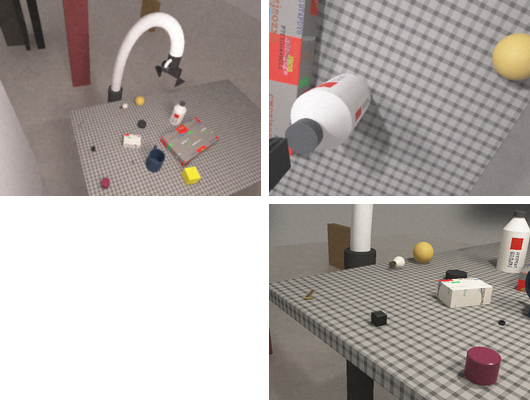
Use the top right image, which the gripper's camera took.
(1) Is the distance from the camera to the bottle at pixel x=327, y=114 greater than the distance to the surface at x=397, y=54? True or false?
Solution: false
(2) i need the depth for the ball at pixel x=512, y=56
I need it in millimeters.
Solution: 273 millimeters
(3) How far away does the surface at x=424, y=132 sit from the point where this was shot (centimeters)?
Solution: 36.2 centimeters
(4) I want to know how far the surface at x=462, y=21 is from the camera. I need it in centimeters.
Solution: 31.7 centimeters
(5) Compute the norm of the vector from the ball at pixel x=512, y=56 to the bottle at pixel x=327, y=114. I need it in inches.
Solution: 8.3 inches
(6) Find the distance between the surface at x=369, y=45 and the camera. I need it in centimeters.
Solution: 33.4 centimeters
